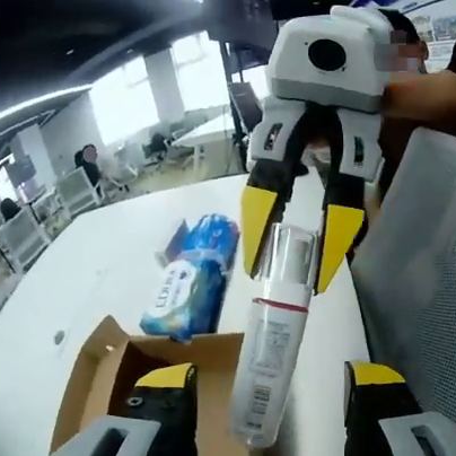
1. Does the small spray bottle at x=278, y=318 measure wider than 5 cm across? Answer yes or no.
No
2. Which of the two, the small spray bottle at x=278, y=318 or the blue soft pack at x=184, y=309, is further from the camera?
Looks like the blue soft pack.
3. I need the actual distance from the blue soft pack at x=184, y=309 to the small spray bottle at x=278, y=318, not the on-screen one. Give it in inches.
The distance is about 9.4 in.
